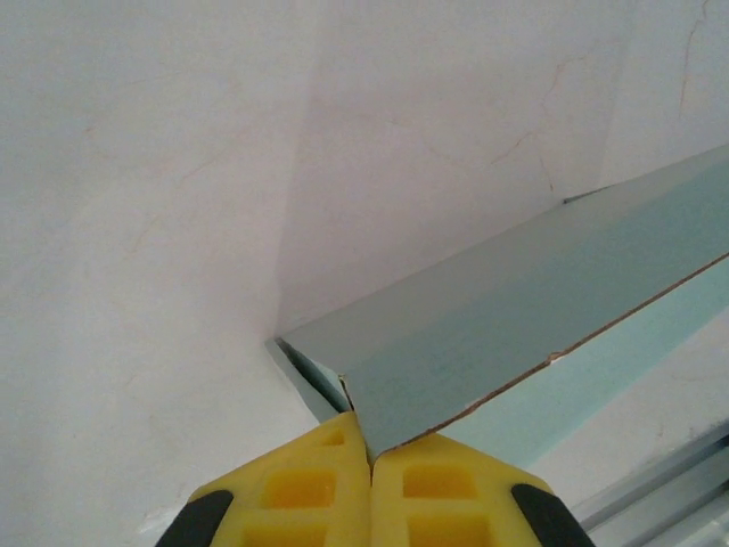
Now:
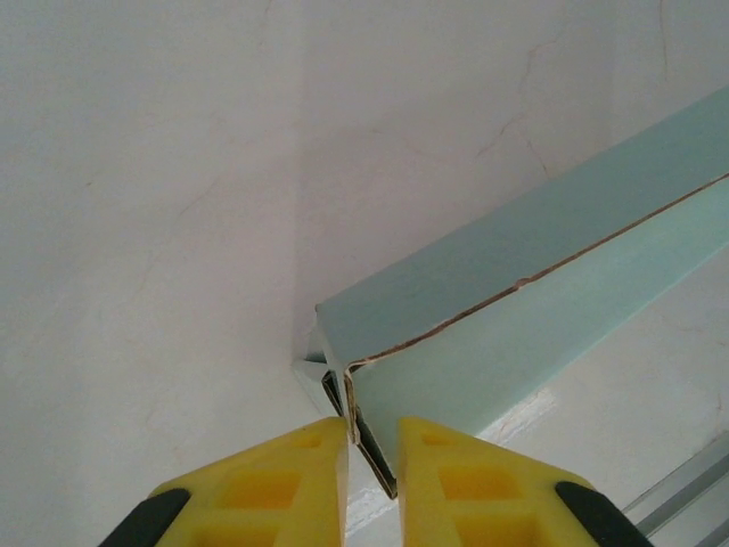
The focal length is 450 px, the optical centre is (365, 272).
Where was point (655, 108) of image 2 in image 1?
[665, 143]
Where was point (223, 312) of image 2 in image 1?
[216, 287]
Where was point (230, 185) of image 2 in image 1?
[239, 155]
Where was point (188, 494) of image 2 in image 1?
on the gripper
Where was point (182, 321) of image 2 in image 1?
[173, 290]
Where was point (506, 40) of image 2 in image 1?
[538, 48]
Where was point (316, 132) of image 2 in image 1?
[334, 113]
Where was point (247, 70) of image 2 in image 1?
[273, 33]
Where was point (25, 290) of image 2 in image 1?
[9, 235]
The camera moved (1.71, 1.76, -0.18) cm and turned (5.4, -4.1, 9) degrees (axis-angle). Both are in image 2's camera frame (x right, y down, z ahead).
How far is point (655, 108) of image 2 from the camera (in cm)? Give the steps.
Match in image 1: (665, 143)
Lens distortion: small
Corrected for the turn = (665, 143) rotated by (-5.4, 4.1, -9) degrees = (683, 134)
Shift in x = 683 − 655 = 28 px
Pixels from centre = 683 − 365 = 318 px
Depth = (focal length × move right − pixels from centre × move ahead) / shift = (450 × 1.71 − 318 × (-0.18)) / 28 = (769.5 − (-57.24)) / 28 = 826.74 / 28 = 29.5 cm
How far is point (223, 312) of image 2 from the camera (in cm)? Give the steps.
Match in image 1: (216, 287)
Lens distortion: small
Corrected for the turn = (216, 287) rotated by (-5.4, 4.1, -9) degrees = (257, 349)
Shift in y = 349 − 312 = 37 px
Pixels from centre = 349 − 272 = 77 px
Depth = (focal length × move down − pixels from centre × move ahead) / shift = (450 × 1.76 − 77 × (-0.18)) / 37 = (792 − (-13.86)) / 37 = 805.86 / 37 = 21.8 cm
